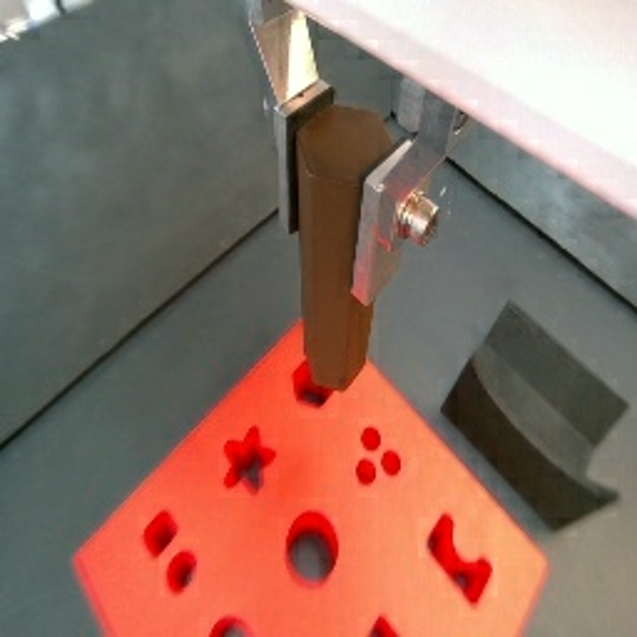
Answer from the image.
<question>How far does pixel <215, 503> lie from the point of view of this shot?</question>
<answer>27.2 centimetres</answer>
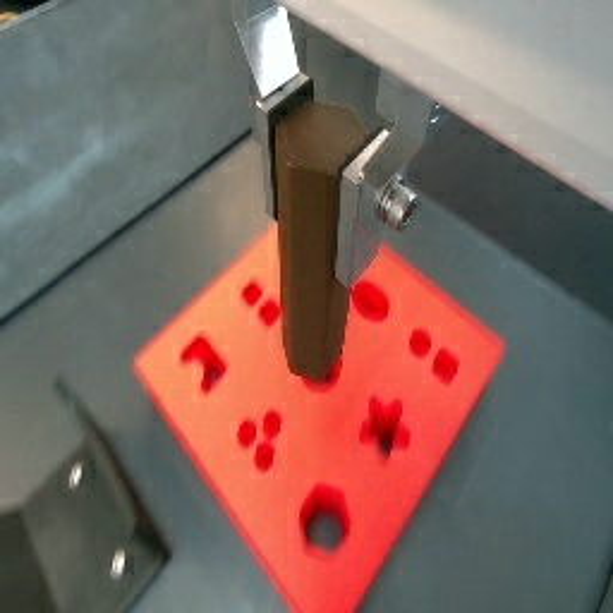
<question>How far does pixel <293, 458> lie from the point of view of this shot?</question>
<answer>28.0 centimetres</answer>
